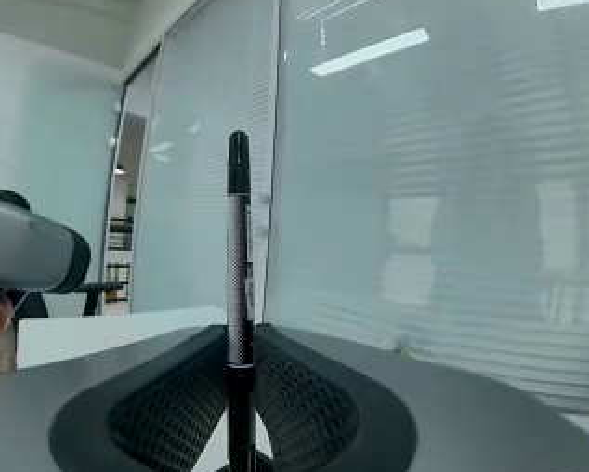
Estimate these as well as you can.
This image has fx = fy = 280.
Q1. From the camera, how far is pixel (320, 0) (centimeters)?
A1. 69.0 centimeters

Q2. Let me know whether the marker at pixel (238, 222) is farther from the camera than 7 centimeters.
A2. yes

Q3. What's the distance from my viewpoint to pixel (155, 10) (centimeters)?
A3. 163.8 centimeters

